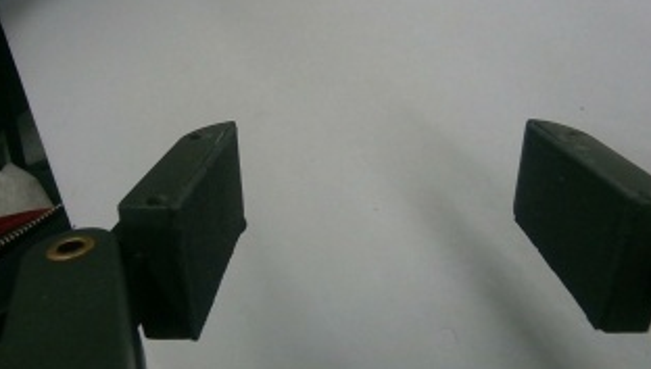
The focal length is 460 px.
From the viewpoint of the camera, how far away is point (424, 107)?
0.568ft

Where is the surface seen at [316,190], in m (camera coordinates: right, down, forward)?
(-0.003, 0.002, 0.176)

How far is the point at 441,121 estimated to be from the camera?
0.550 feet

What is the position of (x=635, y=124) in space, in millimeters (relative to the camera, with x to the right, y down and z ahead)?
(100, -20, 140)

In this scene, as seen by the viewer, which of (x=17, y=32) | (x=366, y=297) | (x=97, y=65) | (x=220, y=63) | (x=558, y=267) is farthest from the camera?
(x=17, y=32)

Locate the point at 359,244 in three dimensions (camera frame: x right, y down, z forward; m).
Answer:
(0.012, 0.021, 0.160)

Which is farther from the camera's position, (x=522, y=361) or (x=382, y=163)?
(x=382, y=163)

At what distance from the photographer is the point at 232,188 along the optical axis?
0.10 m

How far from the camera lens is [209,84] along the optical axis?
22.6cm

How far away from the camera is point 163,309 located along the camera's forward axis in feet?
0.26

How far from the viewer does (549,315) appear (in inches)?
5.03

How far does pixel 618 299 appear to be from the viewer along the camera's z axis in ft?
0.24

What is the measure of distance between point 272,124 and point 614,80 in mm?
133

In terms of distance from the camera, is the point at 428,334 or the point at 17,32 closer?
the point at 428,334

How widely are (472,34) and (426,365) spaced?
0.13 metres

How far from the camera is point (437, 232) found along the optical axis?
0.15 m

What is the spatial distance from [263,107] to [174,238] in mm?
138

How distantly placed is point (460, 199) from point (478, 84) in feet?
0.16

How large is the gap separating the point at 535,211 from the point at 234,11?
20.2cm

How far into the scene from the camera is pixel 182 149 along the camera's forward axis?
0.09 metres

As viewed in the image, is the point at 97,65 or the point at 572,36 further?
the point at 97,65

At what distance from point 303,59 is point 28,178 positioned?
0.20 metres

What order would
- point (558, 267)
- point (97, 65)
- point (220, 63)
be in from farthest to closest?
point (97, 65) > point (220, 63) > point (558, 267)
